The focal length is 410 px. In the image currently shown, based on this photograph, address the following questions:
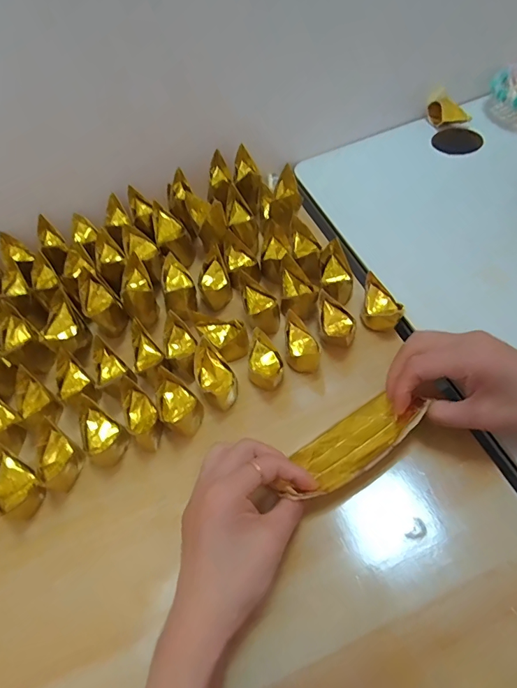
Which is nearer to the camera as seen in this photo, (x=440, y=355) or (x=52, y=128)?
(x=440, y=355)

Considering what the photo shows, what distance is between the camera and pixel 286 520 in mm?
265

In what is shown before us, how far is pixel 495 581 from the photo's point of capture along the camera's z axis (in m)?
0.266

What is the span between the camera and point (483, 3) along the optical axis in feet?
1.396

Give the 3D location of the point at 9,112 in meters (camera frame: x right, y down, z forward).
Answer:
(-0.292, -0.272, 0.483)

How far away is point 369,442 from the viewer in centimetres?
30.6

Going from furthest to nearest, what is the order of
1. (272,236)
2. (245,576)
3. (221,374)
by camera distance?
(272,236) > (221,374) > (245,576)

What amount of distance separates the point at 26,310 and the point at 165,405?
0.629 feet

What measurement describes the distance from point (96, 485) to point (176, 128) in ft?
1.363

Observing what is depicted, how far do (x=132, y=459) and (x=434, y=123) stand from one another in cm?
54.9

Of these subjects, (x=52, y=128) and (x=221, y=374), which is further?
(x=52, y=128)

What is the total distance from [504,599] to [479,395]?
0.420ft

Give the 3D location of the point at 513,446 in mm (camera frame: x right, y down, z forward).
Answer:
(187, 75, 301)

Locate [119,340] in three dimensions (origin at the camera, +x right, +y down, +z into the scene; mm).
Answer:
(-147, -4, 435)

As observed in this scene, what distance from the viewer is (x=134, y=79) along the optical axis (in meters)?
0.485

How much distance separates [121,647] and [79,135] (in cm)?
53.3

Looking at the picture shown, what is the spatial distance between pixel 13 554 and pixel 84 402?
127 mm

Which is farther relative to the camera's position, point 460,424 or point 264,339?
point 264,339

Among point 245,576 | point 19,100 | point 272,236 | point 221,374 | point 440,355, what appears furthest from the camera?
point 19,100

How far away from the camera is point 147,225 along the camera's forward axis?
451mm

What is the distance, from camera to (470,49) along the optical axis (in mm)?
479

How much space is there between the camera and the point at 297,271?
0.409 meters

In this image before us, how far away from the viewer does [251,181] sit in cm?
46.1
